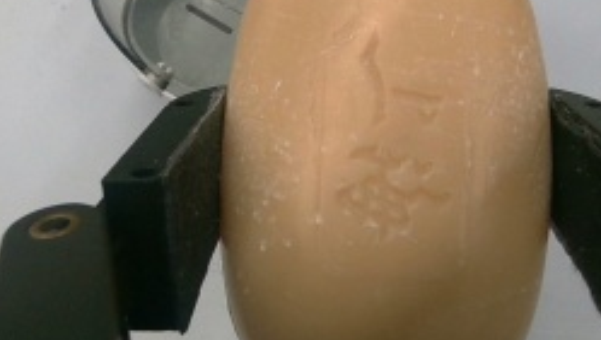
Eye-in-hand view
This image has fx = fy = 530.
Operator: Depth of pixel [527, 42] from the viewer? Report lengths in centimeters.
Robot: 8.4
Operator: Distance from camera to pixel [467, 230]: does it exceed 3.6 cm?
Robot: Yes
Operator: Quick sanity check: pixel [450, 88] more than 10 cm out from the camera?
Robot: No
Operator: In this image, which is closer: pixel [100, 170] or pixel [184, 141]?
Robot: pixel [184, 141]
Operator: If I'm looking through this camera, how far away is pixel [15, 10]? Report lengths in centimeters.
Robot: 23.9
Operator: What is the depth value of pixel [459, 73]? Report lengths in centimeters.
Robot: 7.8
